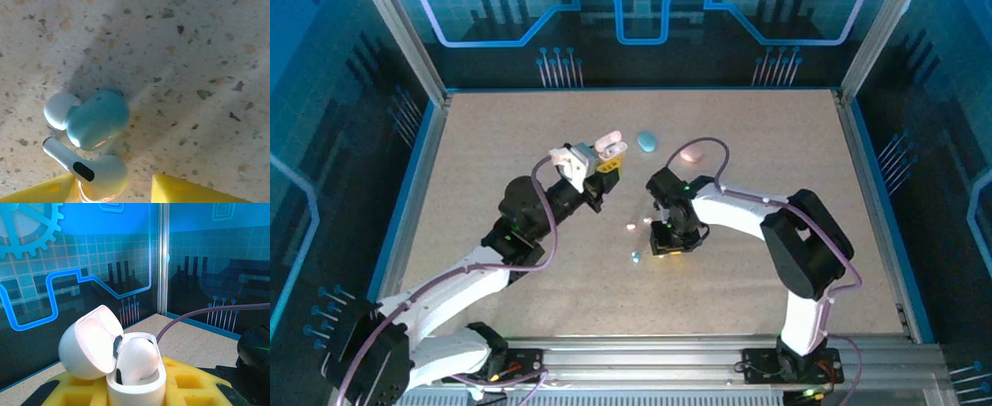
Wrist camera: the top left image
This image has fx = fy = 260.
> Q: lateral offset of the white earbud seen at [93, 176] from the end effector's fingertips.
0.7 cm to the left
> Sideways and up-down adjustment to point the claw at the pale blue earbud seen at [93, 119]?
0.7 cm to the left / 3.0 cm up
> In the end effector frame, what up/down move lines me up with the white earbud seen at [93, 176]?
1.1 cm up
